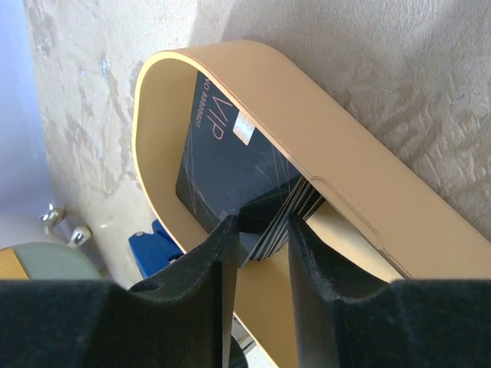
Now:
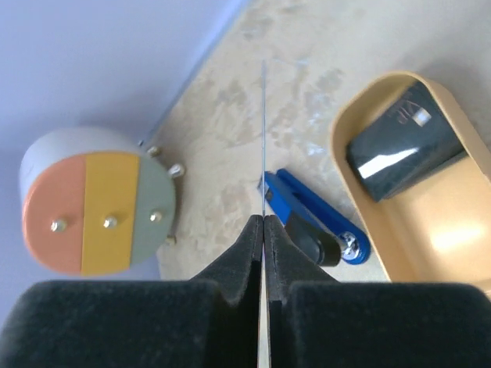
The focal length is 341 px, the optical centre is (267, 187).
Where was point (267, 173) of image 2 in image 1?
[134, 237]
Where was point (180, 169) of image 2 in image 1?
[83, 232]
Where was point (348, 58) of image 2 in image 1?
[141, 40]
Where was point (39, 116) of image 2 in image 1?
out of view
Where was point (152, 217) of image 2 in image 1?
hidden
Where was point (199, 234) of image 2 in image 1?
hidden
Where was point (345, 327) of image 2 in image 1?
on the gripper
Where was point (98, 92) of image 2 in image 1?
out of view
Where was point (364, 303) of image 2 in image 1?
on the gripper
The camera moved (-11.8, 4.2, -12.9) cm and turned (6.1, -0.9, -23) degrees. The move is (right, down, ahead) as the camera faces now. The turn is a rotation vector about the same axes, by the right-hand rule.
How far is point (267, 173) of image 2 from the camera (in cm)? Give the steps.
In image 1: (134, 237)
Lens distortion: small
Corrected for the turn = (134, 237) rotated by (-6.1, 0.9, 23) degrees = (122, 218)
Disparity in x = 122 − 267 = -145 px
Pixels from centre = 122 − 267 = -145 px
Depth = (focal length × move right − pixels from centre × move ahead) ÷ disparity = (341 × (-11.8) − (-145) × (-12.9)) ÷ (-145) = (-4023.8 − 1870.5) ÷ (-145) = -5894.3 ÷ (-145) = 40.7 cm
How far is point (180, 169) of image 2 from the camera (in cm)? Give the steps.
In image 1: (83, 232)
Lens distortion: small
Corrected for the turn = (83, 232) rotated by (-6.1, 0.9, 23) degrees = (78, 193)
Disparity in x = 78 − 180 = -102 px
Pixels from centre = 78 − 267 = -189 px
Depth = (focal length × move right − pixels from centre × move ahead) ÷ disparity = (341 × (-11.8) − (-189) × (-12.9)) ÷ (-102) = (-4023.8 − 2438.1) ÷ (-102) = -6461.9 ÷ (-102) = 63.4 cm
